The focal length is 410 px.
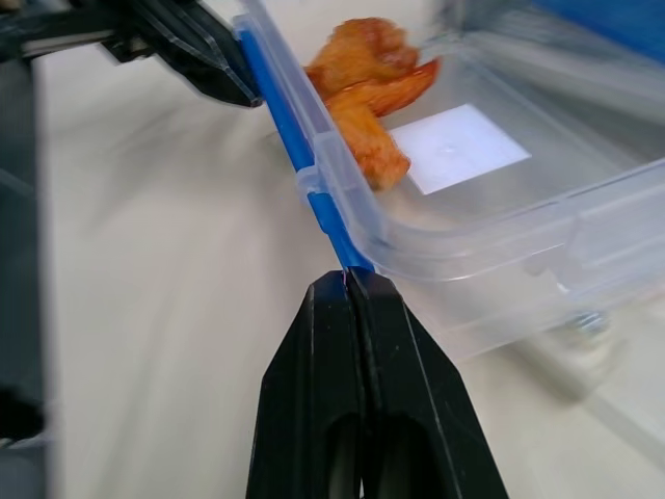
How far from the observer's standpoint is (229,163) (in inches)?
9.91

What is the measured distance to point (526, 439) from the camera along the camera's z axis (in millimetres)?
130

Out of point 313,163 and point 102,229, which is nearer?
point 313,163

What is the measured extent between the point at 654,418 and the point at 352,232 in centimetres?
11.3

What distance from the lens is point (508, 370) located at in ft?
0.458

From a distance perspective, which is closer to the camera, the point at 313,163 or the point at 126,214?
the point at 313,163

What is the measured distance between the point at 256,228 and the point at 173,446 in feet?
0.346

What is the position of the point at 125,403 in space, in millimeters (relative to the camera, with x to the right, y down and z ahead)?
(-82, 64, 166)

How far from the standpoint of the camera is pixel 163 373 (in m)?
0.173

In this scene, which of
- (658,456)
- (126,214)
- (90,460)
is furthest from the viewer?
(126,214)

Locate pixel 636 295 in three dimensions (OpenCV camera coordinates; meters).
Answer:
(0.108, 0.017, 0.141)

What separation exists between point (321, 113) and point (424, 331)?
0.274 feet

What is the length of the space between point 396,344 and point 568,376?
0.103m

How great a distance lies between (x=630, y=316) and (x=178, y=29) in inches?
7.95

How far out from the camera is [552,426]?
0.131 m

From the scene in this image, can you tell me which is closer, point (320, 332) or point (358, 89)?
point (320, 332)

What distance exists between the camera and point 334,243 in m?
0.113

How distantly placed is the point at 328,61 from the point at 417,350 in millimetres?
163

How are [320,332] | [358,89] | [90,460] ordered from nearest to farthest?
[320,332]
[90,460]
[358,89]

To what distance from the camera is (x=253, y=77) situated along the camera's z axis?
17.3 centimetres

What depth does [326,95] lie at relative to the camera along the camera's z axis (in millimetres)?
192

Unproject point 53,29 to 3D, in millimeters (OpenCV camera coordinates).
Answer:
(-115, -92, 172)

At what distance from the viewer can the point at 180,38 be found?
0.167 m
